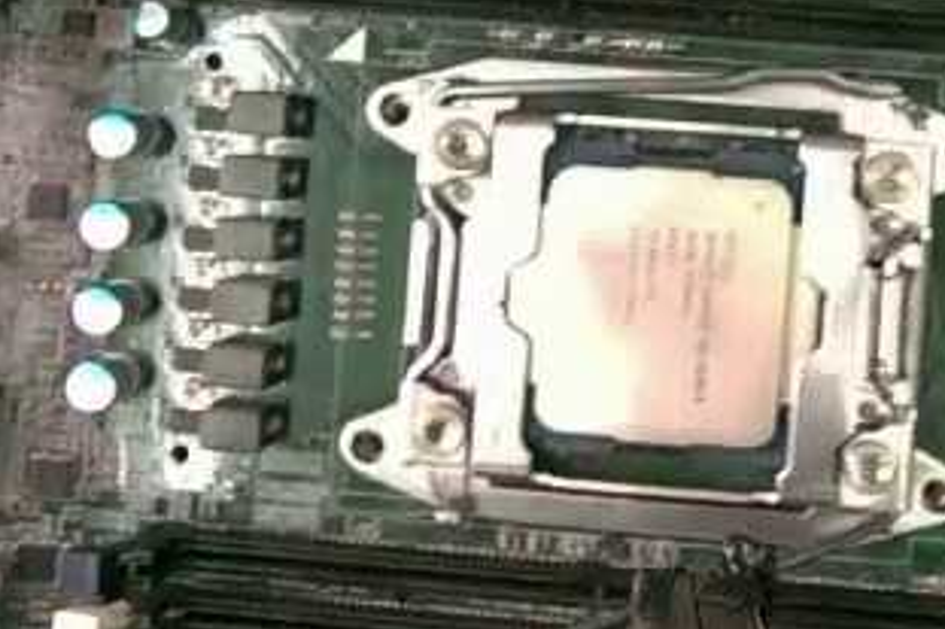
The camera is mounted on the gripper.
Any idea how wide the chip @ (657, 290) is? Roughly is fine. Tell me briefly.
About 0.04 m across.

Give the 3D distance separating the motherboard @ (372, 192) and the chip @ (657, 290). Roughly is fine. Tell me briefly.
Straight line: 0.05 m.

